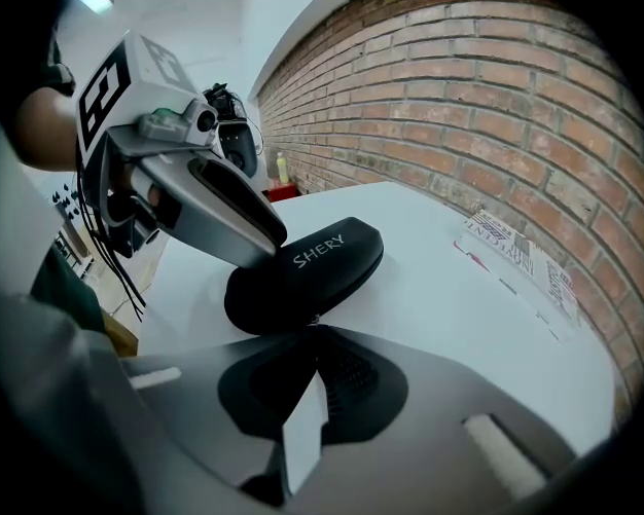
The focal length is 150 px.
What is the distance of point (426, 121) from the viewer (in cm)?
26.7

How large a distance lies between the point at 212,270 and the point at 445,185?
0.504 meters

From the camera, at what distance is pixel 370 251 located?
14.2 centimetres

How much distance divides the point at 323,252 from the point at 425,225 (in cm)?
22.9

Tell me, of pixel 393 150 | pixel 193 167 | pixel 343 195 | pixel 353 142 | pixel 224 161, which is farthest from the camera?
pixel 353 142

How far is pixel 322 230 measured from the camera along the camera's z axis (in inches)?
5.75

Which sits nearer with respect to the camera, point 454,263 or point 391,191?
point 454,263

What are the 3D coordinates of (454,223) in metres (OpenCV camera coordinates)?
(0.271, -0.067, 0.260)

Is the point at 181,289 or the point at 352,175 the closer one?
the point at 181,289

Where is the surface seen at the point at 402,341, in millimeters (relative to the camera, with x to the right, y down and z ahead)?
(71, 75, 119)

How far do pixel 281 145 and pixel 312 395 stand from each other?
63.09 inches

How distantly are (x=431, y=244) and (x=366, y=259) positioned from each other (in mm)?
151

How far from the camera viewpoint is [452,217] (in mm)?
278

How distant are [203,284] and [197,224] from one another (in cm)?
13.3

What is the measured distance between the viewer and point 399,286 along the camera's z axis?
162 mm

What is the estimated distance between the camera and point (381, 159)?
44.2 cm

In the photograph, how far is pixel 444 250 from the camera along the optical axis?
0.202 metres

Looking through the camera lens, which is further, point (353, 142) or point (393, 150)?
point (353, 142)

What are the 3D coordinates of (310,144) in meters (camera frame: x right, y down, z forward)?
(-0.068, -0.665, 0.788)

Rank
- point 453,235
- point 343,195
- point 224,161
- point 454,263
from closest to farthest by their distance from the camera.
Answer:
point 224,161
point 454,263
point 453,235
point 343,195

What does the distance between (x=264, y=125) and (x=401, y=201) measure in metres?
2.053

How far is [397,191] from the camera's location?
37.3 cm

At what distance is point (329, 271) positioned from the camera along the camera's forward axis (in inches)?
4.94
